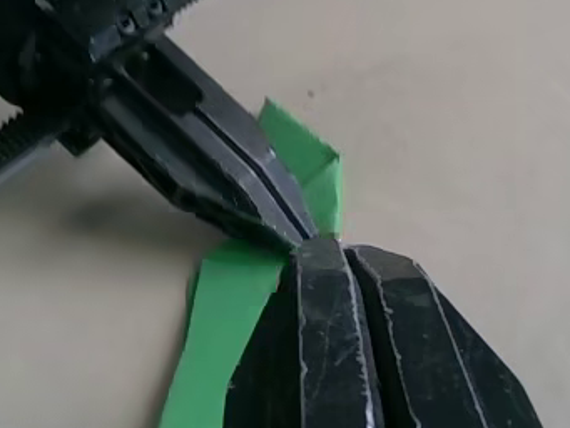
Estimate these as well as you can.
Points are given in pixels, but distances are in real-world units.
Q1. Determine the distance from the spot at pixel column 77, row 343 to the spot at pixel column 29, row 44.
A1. 76 mm.

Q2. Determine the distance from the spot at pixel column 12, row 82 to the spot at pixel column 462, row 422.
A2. 148 mm.

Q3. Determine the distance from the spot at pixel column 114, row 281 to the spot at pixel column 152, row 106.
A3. 49 mm.

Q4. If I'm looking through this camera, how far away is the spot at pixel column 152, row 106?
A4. 171 mm.

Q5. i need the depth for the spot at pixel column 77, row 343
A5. 169 mm.

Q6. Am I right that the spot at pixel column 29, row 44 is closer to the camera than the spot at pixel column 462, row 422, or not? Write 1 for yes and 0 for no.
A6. 0

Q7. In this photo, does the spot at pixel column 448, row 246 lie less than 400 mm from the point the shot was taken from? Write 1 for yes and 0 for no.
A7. 1

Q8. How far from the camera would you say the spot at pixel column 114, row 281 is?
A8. 181 mm.

